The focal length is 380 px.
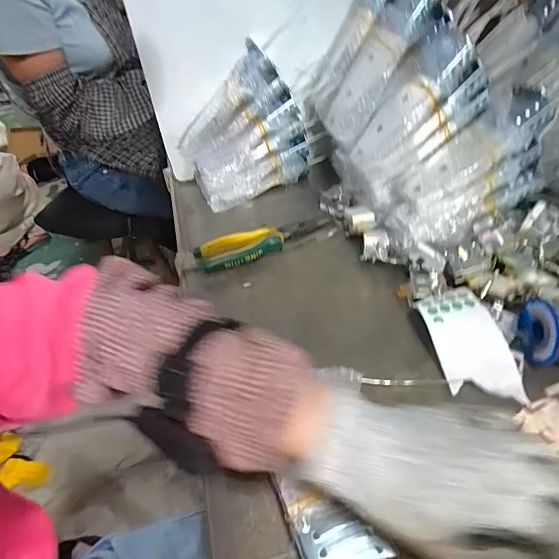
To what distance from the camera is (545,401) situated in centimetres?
34.1

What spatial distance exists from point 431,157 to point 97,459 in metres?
1.096

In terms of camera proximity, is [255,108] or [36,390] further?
[255,108]

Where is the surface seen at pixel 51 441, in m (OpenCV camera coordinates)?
(-0.612, 0.435, 1.013)

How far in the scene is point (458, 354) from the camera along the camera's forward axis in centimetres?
36.3

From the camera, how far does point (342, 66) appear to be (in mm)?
485

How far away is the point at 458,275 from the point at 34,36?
944 mm

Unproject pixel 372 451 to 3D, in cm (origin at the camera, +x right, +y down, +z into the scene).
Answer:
(5.4, 10.1, 22.1)

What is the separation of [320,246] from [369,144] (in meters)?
0.138

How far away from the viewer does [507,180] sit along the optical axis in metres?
0.422

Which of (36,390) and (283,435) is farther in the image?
(36,390)

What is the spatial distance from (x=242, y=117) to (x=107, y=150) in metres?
0.564

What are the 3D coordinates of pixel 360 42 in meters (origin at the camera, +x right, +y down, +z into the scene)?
(0.100, -0.292, 0.465)

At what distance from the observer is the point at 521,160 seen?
16.26 inches

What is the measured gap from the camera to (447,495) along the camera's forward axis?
0.205 meters

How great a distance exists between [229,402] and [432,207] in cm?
31.9

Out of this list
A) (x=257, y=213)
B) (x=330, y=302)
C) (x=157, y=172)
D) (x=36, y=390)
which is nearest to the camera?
(x=36, y=390)

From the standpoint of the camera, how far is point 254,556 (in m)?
0.278

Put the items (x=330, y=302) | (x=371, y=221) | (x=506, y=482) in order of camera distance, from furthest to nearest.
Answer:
(x=371, y=221) > (x=330, y=302) > (x=506, y=482)

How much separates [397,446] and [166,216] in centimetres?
94.9

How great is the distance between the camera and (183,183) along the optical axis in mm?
633

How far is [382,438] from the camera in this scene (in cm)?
22.6

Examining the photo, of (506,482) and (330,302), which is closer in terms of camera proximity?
(506,482)
